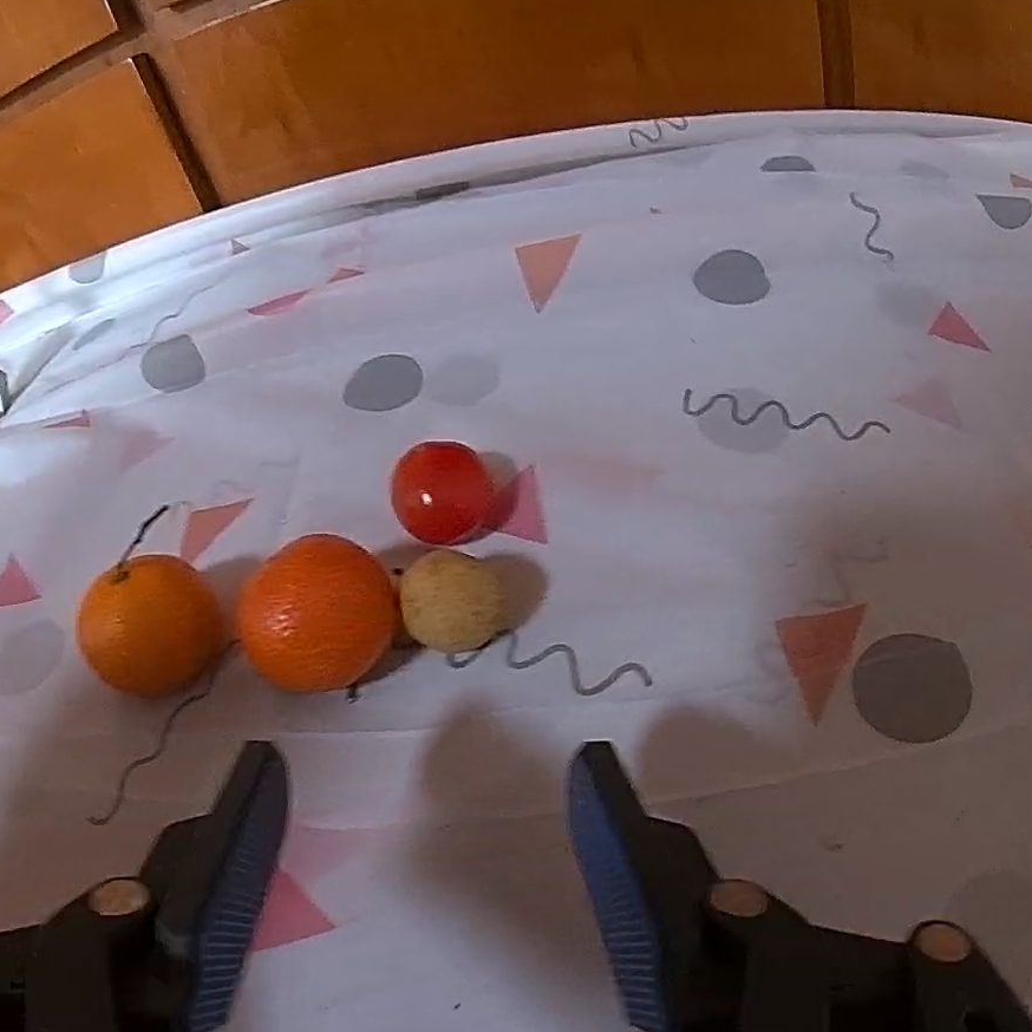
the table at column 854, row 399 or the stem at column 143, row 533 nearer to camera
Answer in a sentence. In this photo, of the table at column 854, row 399 and the stem at column 143, row 533, the one closer to the camera is the table.
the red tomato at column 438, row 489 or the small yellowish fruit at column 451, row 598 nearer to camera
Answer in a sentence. In this photo, of the red tomato at column 438, row 489 and the small yellowish fruit at column 451, row 598, the one closer to the camera is the small yellowish fruit.
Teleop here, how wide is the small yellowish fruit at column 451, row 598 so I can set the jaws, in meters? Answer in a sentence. The width of the small yellowish fruit at column 451, row 598 is 0.024 meters.
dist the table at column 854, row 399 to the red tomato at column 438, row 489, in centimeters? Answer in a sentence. From the table at column 854, row 399 to the red tomato at column 438, row 489 it is 13.7 centimeters.
